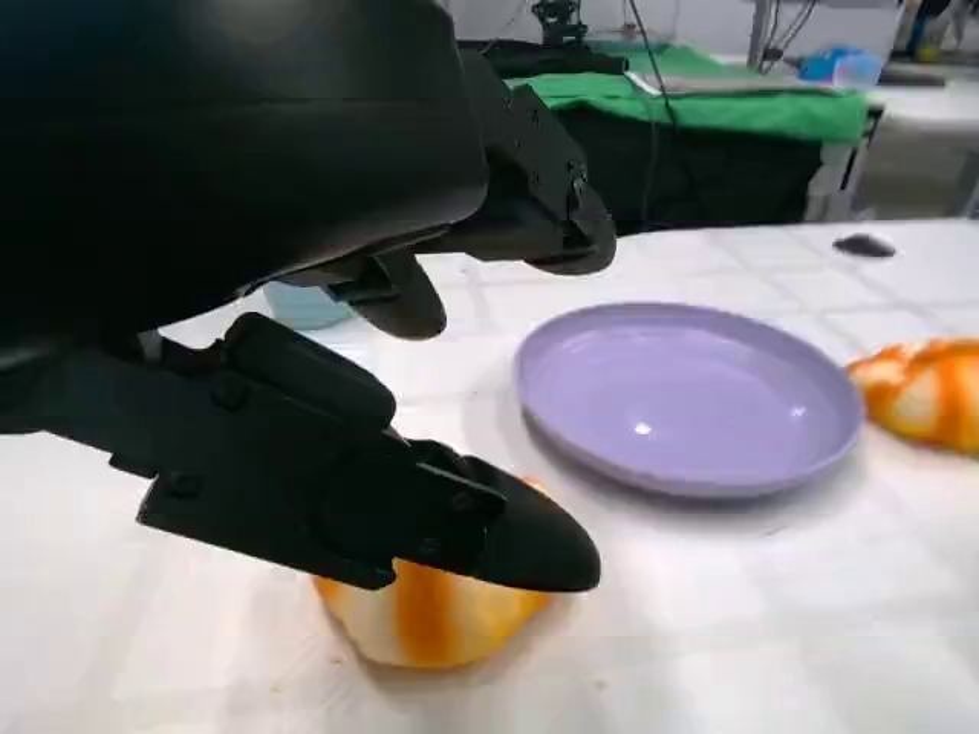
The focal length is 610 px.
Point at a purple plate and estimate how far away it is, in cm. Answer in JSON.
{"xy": [684, 401], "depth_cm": 38.0}
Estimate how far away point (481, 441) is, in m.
0.349
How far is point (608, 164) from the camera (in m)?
0.949
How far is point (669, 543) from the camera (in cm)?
28.2
